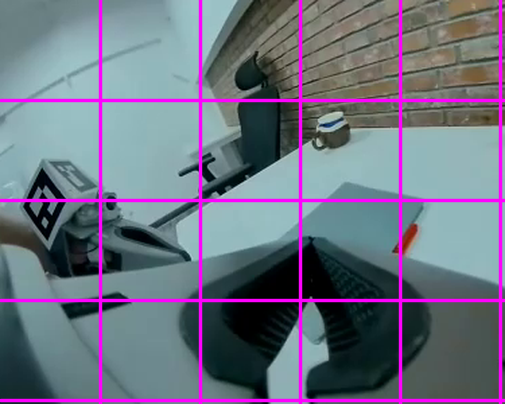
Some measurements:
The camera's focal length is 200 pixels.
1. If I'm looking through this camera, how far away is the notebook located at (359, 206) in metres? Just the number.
0.27
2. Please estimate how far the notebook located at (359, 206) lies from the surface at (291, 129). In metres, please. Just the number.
1.01
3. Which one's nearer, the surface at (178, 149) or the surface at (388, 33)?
surface at (388, 33)
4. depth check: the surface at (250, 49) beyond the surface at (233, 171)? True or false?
true
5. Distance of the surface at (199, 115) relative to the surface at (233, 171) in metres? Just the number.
2.02
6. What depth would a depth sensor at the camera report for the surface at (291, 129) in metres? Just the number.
1.18
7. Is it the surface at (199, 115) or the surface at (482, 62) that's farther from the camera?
surface at (199, 115)
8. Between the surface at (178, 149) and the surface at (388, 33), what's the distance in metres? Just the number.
2.62
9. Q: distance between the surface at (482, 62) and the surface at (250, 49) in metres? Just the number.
1.22
